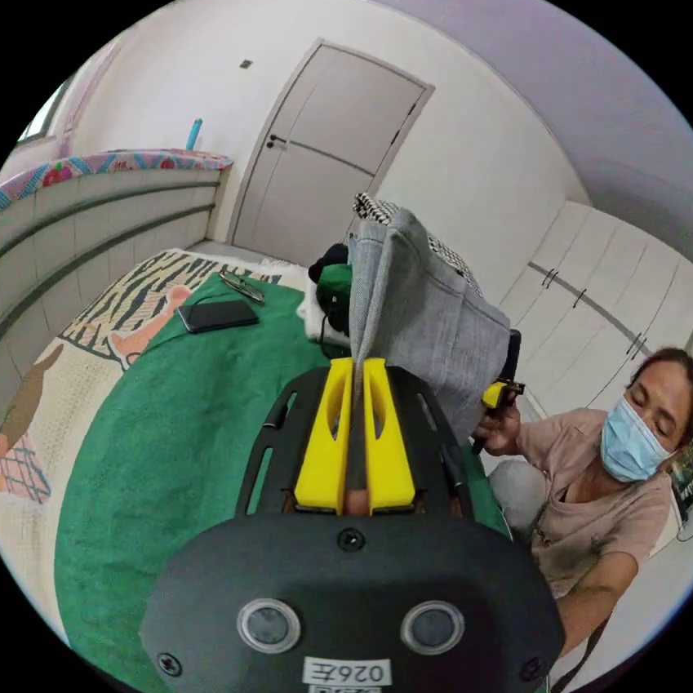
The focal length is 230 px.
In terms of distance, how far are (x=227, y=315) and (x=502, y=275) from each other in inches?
108.71

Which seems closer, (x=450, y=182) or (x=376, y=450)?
(x=376, y=450)

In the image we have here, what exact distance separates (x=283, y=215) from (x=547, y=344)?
8.672 feet

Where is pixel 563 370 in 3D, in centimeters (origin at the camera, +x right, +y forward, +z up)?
(193.2, 149.2, -18.1)

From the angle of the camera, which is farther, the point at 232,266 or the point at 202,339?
the point at 232,266

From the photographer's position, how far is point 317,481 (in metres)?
0.06

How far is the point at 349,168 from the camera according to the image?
1475 mm

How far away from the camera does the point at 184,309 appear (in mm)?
401

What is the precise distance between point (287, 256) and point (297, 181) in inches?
25.47

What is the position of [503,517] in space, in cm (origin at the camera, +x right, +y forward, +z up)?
(31.2, 31.5, -33.6)

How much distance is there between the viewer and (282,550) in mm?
40

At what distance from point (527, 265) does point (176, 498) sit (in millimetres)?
3176

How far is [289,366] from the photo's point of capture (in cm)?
43.2

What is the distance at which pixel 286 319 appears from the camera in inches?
21.28

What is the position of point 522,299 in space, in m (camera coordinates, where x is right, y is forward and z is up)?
(1.971, 2.119, 0.568)

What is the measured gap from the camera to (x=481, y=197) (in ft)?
5.36

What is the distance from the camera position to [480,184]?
5.065ft

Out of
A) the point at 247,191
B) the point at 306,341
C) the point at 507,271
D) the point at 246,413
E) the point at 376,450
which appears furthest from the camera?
the point at 507,271

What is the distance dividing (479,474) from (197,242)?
221.2cm

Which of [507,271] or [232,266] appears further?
[507,271]

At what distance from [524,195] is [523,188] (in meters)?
0.07

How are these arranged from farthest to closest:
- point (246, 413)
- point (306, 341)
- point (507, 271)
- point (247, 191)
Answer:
point (507, 271) → point (247, 191) → point (306, 341) → point (246, 413)

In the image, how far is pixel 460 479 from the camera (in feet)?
0.20
